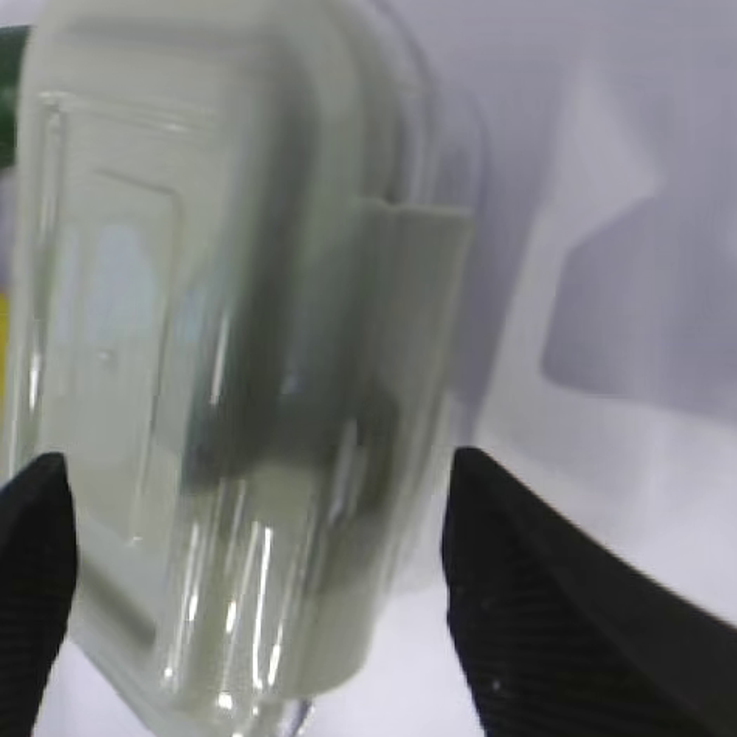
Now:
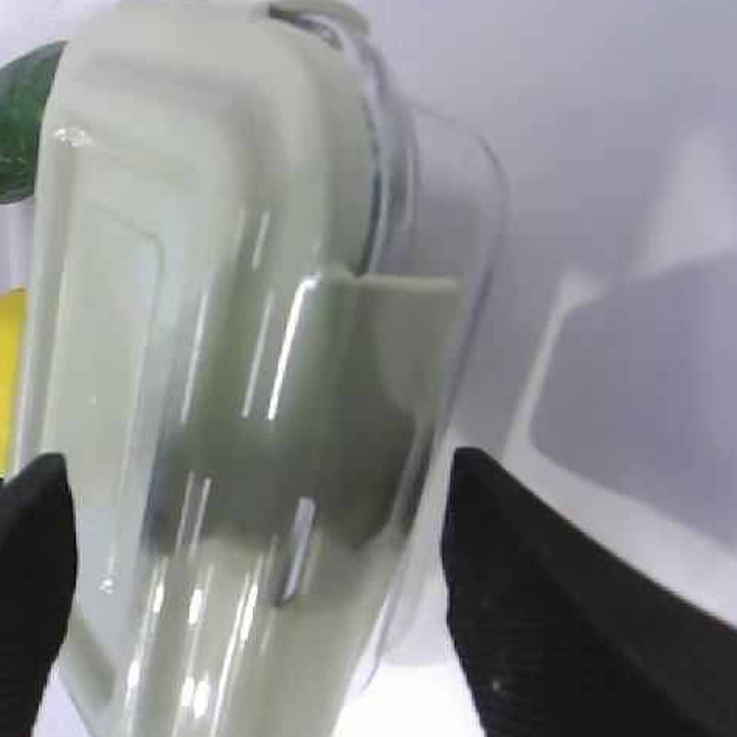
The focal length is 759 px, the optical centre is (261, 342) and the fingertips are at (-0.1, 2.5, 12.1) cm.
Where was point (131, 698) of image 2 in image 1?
[184, 632]
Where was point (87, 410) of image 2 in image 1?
[98, 373]
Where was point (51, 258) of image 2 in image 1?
[43, 227]
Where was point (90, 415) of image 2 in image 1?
[102, 378]
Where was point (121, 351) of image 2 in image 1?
[137, 307]
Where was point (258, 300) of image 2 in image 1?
[297, 236]
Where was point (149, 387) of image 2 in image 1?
[176, 335]
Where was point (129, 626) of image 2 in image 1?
[171, 571]
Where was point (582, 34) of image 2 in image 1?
out of view
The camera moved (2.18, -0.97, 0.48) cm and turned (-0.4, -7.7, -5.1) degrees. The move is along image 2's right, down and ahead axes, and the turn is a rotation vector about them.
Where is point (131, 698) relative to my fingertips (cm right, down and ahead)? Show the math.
Match in image 1: (184, 632)
Lens distortion: small
Without the rotation = (184, 632) rotated by (0.4, 7.7, 5.1) degrees = (261, 621)
Disparity in x = 261 − 131 = 130 px
Pixels from centre = 261 − 261 = 0 px
Depth = (focal length × move right − pixels from centre × move ahead) / disparity = (759 × 2.18 − 0 × 0.48) / 130 = (1654.62 − 0) / 130 = 1654.62 / 130 = 12.7 cm
Right of the camera = (x − centre x) × depth / focal length = (131 − 261) × 12.7 / 759 = -2.2 cm
Down from the camera = (y − centre y) × depth / focal length = (698 − 342) × 12.7 / 759 = 6.0 cm
From the fingertips = (right, down, depth) − fingertips = (-2.2, 6.0, 12.7) − (-0.1, 2.5, 12.1) = (-2.1, 3.5, 0.6) cm
Is that point where the fingertips would close? no
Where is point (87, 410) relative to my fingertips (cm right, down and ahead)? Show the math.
Match in image 1: (98, 373)
Lens distortion: small
Without the rotation = (98, 373) rotated by (0.4, 7.7, 5.1) degrees = (200, 357)
Disparity in x = 200 − 87 = 113 px
Pixels from centre = 200 − 261 = -61 px
Depth = (focal length × move right − pixels from centre × move ahead) / disparity = (759 × 2.18 − (-61) × 0.48) / 113 = (1654.62 − (-29.28)) / 113 = 1683.9 / 113 = 14.9 cm
Right of the camera = (x − centre x) × depth / focal length = (87 − 261) × 14.9 / 759 = -3.4 cm
Down from the camera = (y − centre y) × depth / focal length = (410 − 342) × 14.9 / 759 = 1.3 cm
From the fingertips = (right, down, depth) − fingertips = (-3.4, 1.3, 14.9) − (-0.1, 2.5, 12.1) = (-3.3, -1.2, 2.8) cm
Is that point where the fingertips would close? no
